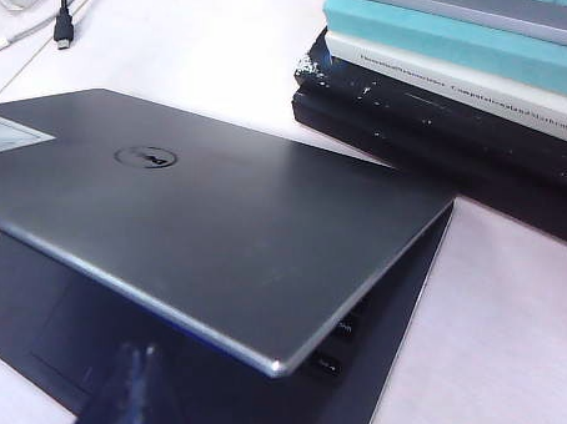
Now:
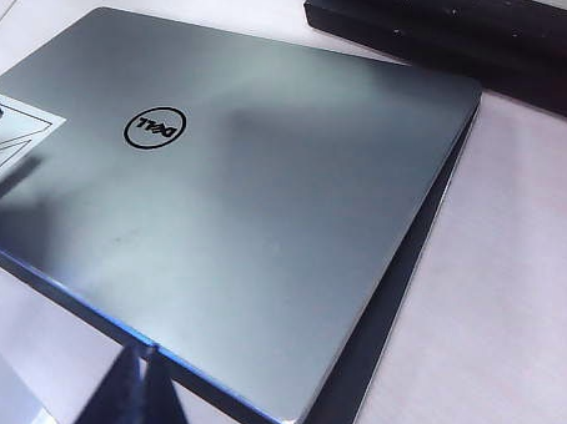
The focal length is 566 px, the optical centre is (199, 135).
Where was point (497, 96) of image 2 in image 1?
[472, 202]
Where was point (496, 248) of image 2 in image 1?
[468, 352]
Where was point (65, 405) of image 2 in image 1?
out of view
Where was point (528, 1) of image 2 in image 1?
[497, 118]
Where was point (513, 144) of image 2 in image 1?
[485, 249]
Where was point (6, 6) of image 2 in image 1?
[7, 80]
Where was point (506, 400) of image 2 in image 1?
out of view
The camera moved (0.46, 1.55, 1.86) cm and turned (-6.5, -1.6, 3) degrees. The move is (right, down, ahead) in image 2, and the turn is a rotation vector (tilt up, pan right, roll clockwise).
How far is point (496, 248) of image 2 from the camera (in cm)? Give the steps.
Same point in image 1: (468, 352)
Lens distortion: small
Corrected for the turn = (468, 352) rotated by (6.5, 1.6, -3) degrees = (487, 269)
Shift in y = 269 - 248 = 21 px
Pixels from centre = 269 - 135 = 134 px
Depth = (focal length * move down - pixels from centre * move ahead) / shift = (566 * 1.55 - 134 * 1.86) / 21 = (877.3 - 249.24) / 21 = 628.06 / 21 = 29.9 cm
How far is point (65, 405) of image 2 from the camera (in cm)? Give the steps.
Same point in image 1: out of view, so can't triangulate
Estimated depth ≈ 36.6 cm
